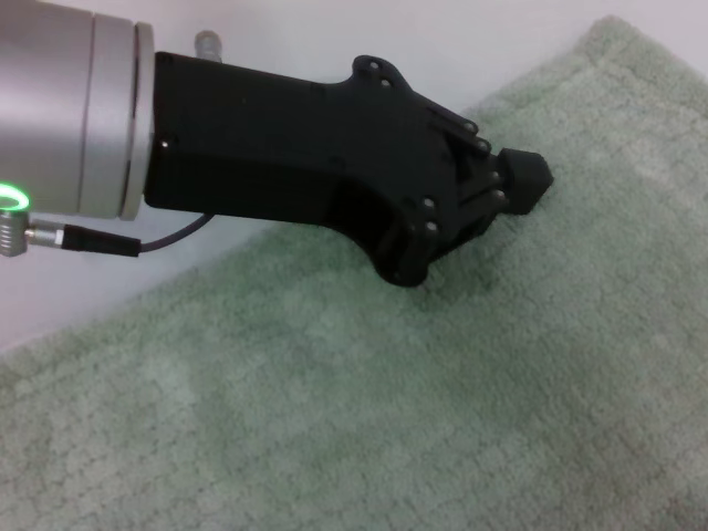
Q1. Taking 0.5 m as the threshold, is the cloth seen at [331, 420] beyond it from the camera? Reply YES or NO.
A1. NO

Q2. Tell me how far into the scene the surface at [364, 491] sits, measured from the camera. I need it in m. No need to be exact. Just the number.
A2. 0.22

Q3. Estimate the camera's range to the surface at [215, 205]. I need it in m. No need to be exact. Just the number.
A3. 0.21

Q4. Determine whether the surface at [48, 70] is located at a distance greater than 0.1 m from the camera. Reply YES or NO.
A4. YES

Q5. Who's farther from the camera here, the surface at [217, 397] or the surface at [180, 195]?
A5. surface at [217, 397]

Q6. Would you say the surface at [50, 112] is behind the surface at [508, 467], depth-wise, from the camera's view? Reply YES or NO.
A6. NO

